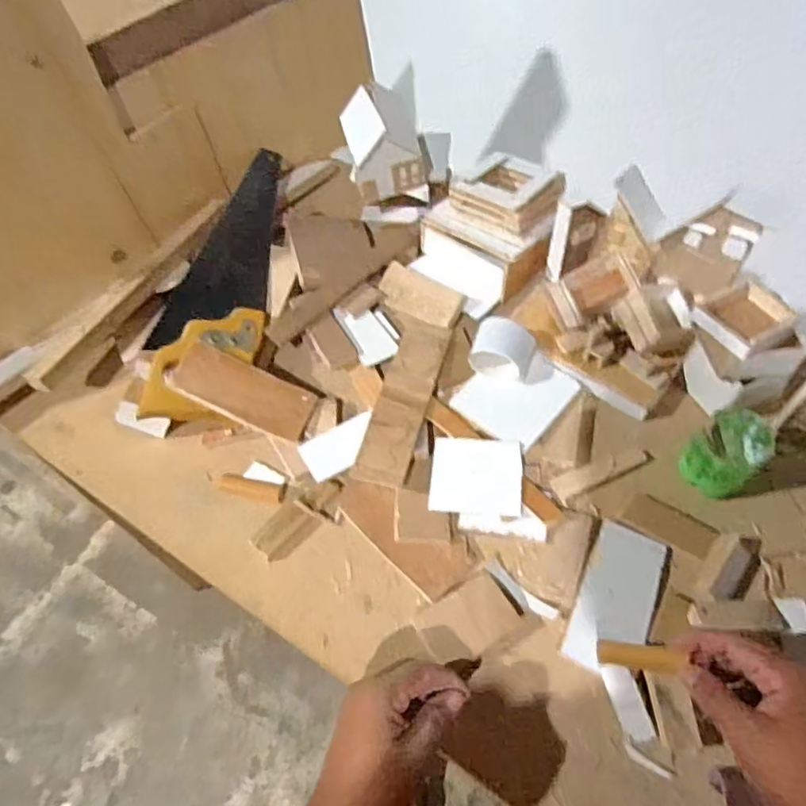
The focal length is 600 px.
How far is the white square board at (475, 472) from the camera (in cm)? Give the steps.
Endpoints: (430, 477), (523, 477)
True span: about 8.7 cm
Apparent span = 523 - 430 = 93 px
Depth = focal length * true span / apparent span = 600 * 8.7 / 93 = 56.1 cm
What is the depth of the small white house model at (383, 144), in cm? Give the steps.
Endpoints: (365, 85), (395, 198)
True span: about 13.5 cm
Apparent span = sqrt((395 - 365)^2 + (198 - 85)^2) = 117 px
Depth = focal length * true span / apparent span = 600 * 13.5 / 117 = 69.2 cm
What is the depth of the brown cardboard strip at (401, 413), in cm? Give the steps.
Endpoints: (427, 323), (376, 484)
True span: about 17.1 cm
Apparent span = sqrt((427 - 376)^2 + (484 - 323)^2) = 169 px
Depth = focal length * true span / apparent span = 600 * 17.1 / 169 = 60.7 cm
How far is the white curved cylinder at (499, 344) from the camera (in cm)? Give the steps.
Endpoints: (473, 338), (533, 358)
True span: about 6.5 cm
Apparent span = sqrt((533 - 473)^2 + (358 - 338)^2) = 63 px
Depth = focal length * true span / apparent span = 600 * 6.5 / 63 = 61.9 cm
